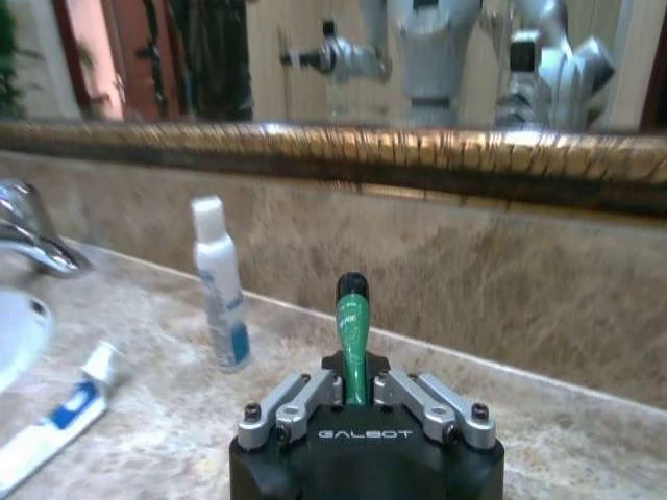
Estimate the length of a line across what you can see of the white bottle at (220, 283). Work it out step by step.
Actual span ≈ 3.4 cm
Edges: (204, 286), (239, 280)
Span in pixels = sqrt((239 - 204)^2 + (286 - 280)^2) = 36 px
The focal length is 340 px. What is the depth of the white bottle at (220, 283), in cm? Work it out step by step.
Distance from the camera = focal length * actual span / span in pixels = 340 * 3.4 / 36 = 32.1 cm
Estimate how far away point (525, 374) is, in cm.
34.1
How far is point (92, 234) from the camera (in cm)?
64.2
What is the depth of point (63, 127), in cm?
56.8
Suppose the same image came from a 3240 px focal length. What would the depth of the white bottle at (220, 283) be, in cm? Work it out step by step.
Distance from the camera = focal length * actual span / span in pixels = 3240 * 3.4 / 36 = 306.0 cm
